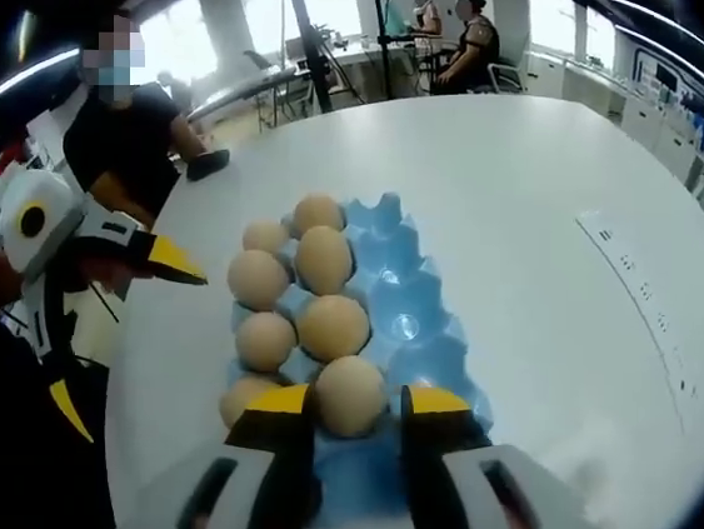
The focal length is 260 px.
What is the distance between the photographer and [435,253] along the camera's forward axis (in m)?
0.23

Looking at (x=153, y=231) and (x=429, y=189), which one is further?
(x=153, y=231)

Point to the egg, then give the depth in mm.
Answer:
(349, 393), 112 mm

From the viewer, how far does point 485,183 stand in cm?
27.7

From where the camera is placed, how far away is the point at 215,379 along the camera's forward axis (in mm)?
182

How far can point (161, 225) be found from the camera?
35.7cm

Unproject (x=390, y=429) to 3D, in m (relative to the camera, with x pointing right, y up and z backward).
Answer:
(0.020, -0.085, -0.115)

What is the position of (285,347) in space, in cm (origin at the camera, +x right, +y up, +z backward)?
(-3.8, -4.7, -14.1)

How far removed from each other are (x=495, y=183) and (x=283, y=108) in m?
2.19

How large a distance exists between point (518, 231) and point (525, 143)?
0.765ft

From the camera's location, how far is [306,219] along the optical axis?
205 millimetres

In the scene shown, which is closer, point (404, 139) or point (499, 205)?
point (499, 205)

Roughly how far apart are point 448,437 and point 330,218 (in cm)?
17.4

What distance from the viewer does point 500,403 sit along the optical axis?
0.449 ft

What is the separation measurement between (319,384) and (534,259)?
0.21 metres

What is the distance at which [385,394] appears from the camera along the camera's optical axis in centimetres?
11.8

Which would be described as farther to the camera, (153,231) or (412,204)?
(153,231)

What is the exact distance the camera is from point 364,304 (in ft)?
0.53
